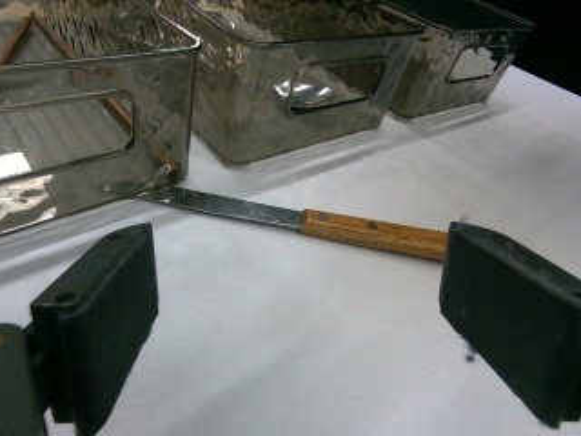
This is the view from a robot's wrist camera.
As for point [195, 315] and point [260, 22], the farther away is point [260, 22].
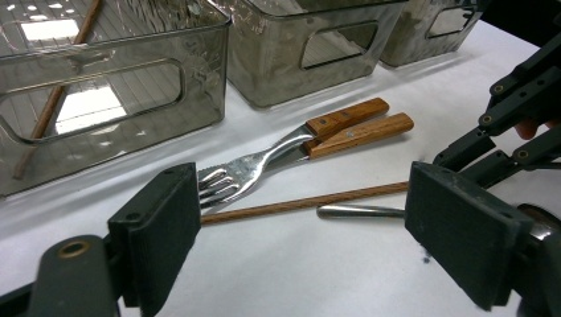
As for point [379, 91] and point [84, 196], the farther away is point [379, 91].
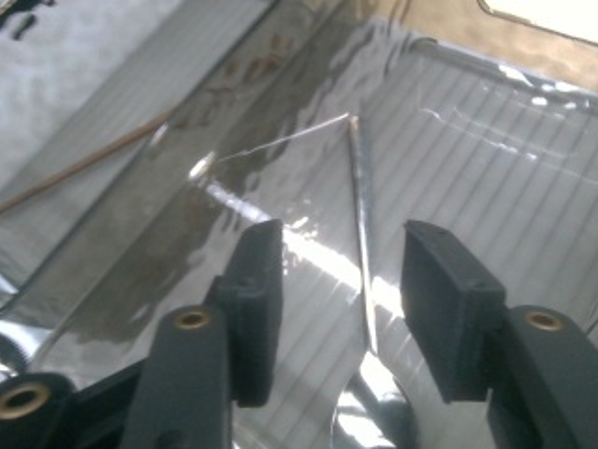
As for point [550, 285] and point [47, 158], the farther away is point [47, 158].
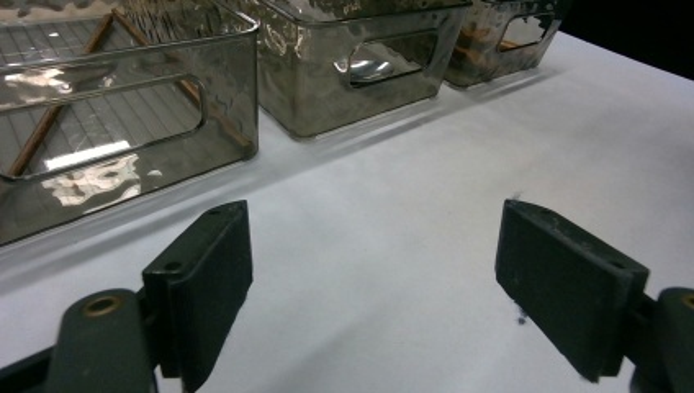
As for point [192, 53] and point [580, 141], the farther away is point [580, 141].
